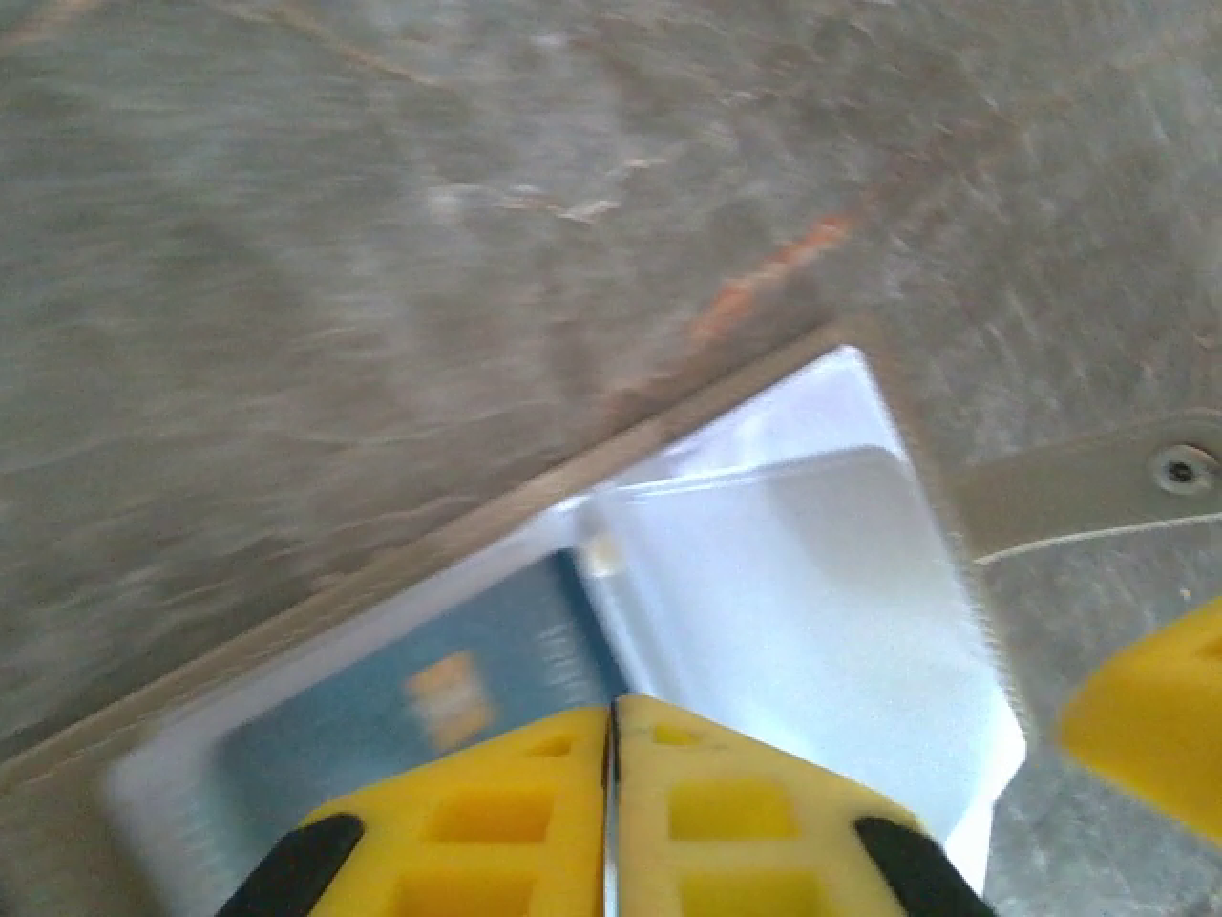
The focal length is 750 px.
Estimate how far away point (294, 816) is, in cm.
9.8
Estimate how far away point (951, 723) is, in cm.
15.0
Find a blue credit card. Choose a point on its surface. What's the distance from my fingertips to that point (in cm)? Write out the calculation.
Where the fingertips would meet: at (611, 738), depth ≈ 9.4 cm
Blue credit card: at (520, 654), depth ≈ 11.5 cm
Ahead = object depth - fingertip depth = 11.5 - 9.4 = 2.1 cm
Right of the fingertips ≈ -1.4 cm
Down from the fingertips ≈ -0.5 cm
Total distance = √(ahead² + right² + down²) = √(2.1² + (-1.4)² + (-0.5)²) = 2.6 cm
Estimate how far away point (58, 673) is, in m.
0.088
